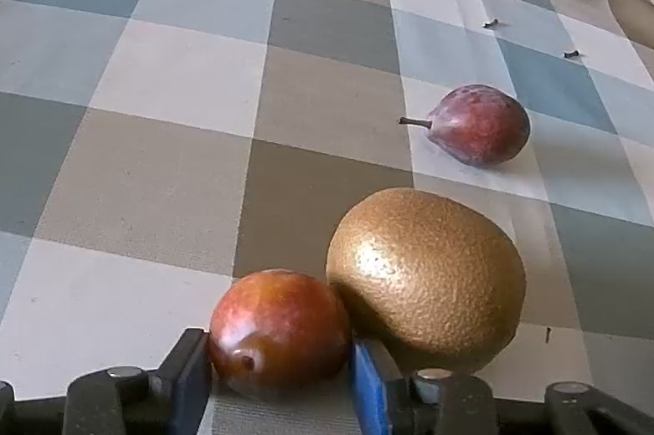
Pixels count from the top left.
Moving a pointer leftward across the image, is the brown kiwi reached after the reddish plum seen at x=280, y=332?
No
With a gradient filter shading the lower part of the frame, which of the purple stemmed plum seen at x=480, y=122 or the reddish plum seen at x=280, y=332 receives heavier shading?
The reddish plum
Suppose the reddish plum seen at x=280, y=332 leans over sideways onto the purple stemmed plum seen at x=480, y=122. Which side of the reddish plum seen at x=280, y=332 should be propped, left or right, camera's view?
Right
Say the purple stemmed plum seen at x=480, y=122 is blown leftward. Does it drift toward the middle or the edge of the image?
The middle
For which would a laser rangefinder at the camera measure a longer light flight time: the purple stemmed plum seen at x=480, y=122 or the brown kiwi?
The purple stemmed plum
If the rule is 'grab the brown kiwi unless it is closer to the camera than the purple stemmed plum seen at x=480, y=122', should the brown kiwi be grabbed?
No
